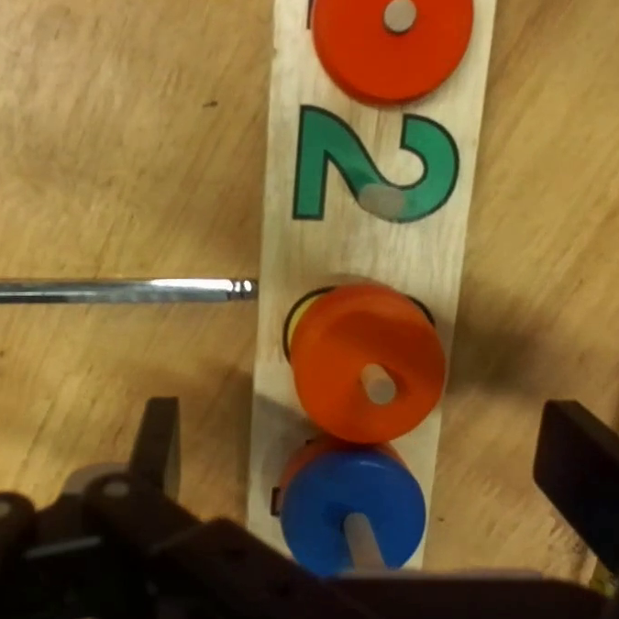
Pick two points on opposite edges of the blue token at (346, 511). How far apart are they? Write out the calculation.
Actual span ≈ 3.8 cm
Opposite edges: (279, 519), (425, 502)
Span in the image = √((425 − 279)² + (519 − 502)²) = 147 px
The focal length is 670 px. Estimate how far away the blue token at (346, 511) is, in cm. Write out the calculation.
Depth = focal length × actual span / span in the image = 670 × 3.8 / 147 = 17.3 cm
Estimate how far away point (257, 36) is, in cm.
17.1
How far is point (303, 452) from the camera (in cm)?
18.7
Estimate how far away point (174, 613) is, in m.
0.096
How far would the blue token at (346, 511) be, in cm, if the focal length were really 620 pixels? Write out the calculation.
Depth = focal length × actual span / span in the image = 620 × 3.8 / 147 = 16.0 cm
